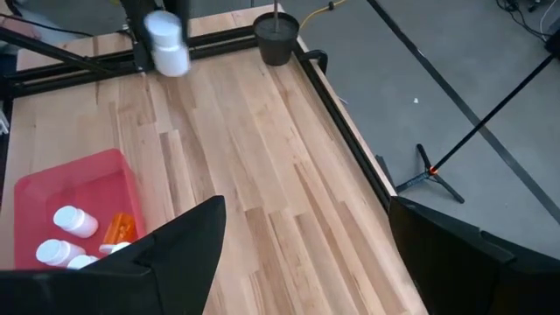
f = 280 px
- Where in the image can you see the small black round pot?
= (276, 37)
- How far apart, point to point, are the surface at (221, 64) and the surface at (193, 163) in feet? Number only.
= 1
